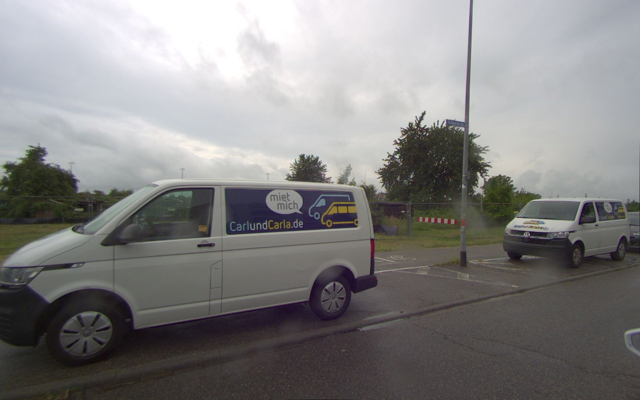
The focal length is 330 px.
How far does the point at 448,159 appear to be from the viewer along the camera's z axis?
1412 inches

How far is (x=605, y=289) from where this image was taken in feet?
21.1

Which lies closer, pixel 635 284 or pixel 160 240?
pixel 160 240

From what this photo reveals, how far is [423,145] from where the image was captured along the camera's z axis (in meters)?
38.5

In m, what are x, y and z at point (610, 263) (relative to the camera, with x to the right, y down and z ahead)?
(8.20, 1.66, 9.35)

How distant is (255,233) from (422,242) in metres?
10.2

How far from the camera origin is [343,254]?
4.93m

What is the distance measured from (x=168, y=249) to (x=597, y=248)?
12137 mm

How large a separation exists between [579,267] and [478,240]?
5.89 meters

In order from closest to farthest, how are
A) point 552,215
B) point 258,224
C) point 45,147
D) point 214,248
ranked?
point 214,248 → point 258,224 → point 552,215 → point 45,147

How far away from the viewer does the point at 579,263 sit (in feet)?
30.8

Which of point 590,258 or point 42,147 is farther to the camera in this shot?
point 42,147

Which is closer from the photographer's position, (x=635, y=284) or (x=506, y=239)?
(x=635, y=284)

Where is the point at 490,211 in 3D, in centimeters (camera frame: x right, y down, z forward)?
(1501, 82, 2927)

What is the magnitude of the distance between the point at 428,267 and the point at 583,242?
199 inches

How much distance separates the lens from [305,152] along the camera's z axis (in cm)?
7462

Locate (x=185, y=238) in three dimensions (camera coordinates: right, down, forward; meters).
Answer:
(-1.58, 0.40, 3.80)

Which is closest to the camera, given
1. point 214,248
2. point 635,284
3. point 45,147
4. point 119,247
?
point 119,247

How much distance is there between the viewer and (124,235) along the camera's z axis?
3.44 m

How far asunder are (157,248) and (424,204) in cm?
3480

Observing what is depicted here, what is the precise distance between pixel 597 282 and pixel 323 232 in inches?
252

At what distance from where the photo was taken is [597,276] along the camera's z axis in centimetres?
780

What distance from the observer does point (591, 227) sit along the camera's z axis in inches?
386
